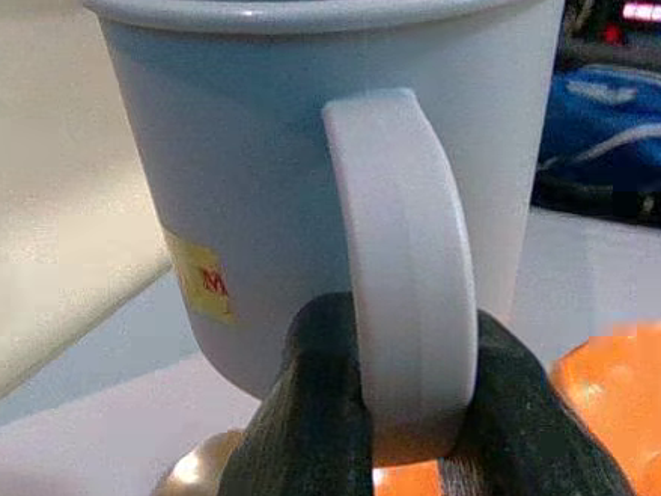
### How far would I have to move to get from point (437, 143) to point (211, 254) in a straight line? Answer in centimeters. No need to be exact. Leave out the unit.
5

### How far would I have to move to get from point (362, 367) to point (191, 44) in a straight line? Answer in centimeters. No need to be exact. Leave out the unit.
5

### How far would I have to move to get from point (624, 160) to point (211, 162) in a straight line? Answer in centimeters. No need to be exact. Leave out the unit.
62

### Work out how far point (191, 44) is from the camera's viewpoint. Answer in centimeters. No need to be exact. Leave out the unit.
9

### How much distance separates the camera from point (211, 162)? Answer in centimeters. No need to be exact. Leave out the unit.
10

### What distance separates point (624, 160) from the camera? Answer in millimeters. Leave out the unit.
626

